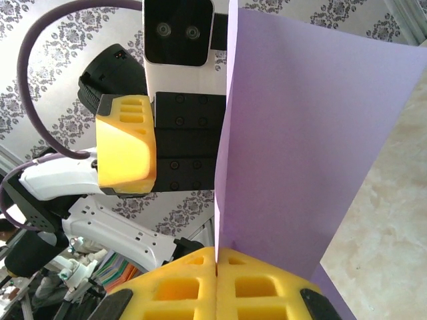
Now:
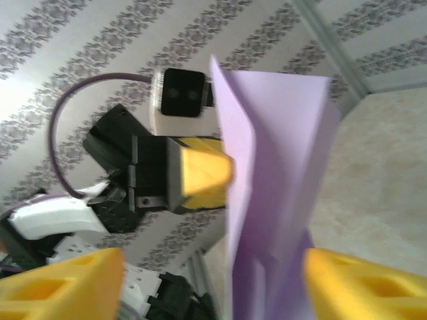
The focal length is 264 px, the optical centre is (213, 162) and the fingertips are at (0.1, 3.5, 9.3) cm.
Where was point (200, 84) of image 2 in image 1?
[206, 15]
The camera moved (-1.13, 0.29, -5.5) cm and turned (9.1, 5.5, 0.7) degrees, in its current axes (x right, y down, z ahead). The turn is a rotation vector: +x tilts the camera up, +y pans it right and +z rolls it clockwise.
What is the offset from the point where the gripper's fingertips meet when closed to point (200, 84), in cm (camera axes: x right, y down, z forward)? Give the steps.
Match in image 1: (206, 15)
Lens distortion: small
Corrected for the turn = (206, 15) rotated by (-9.1, -5.5, -0.7) degrees = (180, 65)
Disparity in x = 180 - 200 = -20 px
Pixels from centre = 180 - 213 = -33 px
Depth = (focal length * move right - pixels from centre * move ahead) / disparity = (264 * (-1.13) - (-33) * (-5.5)) / (-20) = (-298.32 - 181.5) / (-20) = -479.82 / (-20) = 24.0 cm
Right of the camera = (x - centre x) * depth / focal length = (200 - 213) * 24.0 / 264 = -1.2 cm
Down from the camera = (y - centre y) * depth / focal length = (84 - 162) * 24.0 / 264 = -7.1 cm
Offset = (right, down, depth) - fingertips = (-1.2, -7.1, 24.0) - (0.1, 3.5, 9.3) = (-1.3, -10.6, 14.7) cm
Is that point where the fingertips would close? no
